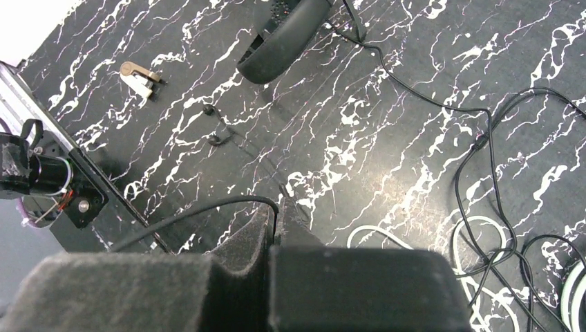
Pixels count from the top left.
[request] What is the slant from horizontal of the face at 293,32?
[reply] 41 deg
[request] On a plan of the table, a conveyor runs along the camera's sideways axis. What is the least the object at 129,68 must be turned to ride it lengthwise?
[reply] 11 deg
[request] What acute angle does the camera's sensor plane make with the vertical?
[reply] 74 deg
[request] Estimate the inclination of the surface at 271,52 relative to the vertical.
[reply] 38 deg
